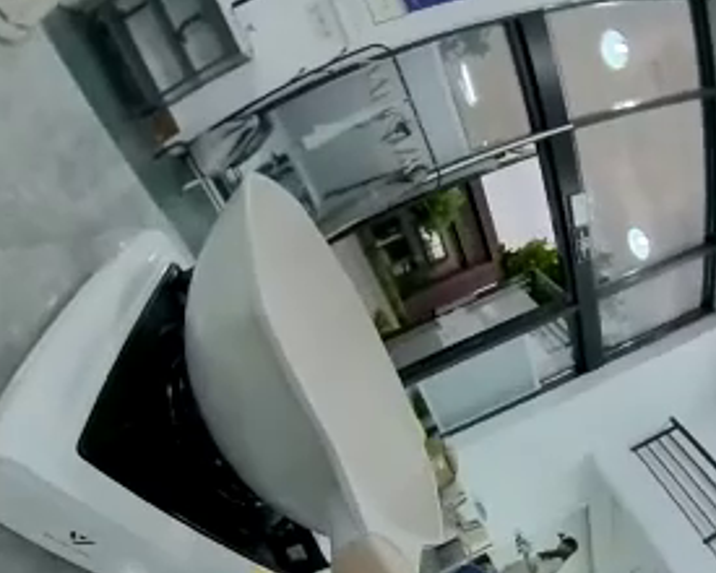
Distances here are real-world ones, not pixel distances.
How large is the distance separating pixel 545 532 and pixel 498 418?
2469mm

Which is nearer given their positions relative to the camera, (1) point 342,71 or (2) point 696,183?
(1) point 342,71

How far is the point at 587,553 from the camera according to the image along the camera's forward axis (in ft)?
14.922

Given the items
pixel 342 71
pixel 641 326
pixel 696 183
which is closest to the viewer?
pixel 342 71

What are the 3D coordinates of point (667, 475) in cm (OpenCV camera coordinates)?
(339.2, 193.5, 311.4)

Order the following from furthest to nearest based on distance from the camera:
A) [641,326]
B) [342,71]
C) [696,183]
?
[641,326], [696,183], [342,71]

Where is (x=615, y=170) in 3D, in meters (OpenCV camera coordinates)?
(2.045, -1.075, 2.882)

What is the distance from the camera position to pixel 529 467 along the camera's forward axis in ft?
12.240

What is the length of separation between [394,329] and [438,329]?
41.8cm

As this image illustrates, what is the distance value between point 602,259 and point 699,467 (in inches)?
105.01

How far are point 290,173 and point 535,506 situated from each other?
455.2 cm

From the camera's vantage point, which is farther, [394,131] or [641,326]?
[641,326]

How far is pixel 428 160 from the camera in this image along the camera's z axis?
2491 millimetres

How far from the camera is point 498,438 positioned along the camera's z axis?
3.521 meters

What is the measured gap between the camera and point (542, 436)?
355.9 centimetres

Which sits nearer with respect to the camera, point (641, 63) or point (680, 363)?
point (641, 63)

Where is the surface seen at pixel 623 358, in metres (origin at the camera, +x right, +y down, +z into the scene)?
(2.757, 0.632, 3.480)

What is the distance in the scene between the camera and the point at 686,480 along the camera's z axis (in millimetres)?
2941

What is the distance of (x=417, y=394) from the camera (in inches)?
138.85

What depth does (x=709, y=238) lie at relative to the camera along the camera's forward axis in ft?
10.276

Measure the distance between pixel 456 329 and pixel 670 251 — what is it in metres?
2.297

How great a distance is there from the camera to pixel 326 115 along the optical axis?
2556 millimetres

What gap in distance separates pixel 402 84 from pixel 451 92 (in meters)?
0.440
